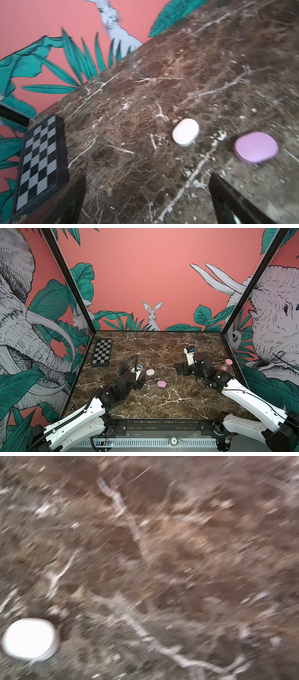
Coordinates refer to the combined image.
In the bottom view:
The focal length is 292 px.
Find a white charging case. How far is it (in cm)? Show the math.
Location: (29, 639)
Opposite edges: (3, 633), (59, 645)
Span in pixels = sqrt((59 - 3)^2 + (645 - 633)^2) = 57 px
Physical span ≈ 6.6 cm
Depth = focal length * physical span / span in pixels = 292 * 6.6 / 57 = 33.8 cm
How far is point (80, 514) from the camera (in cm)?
42.3
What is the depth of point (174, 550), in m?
0.369
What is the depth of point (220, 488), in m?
0.398
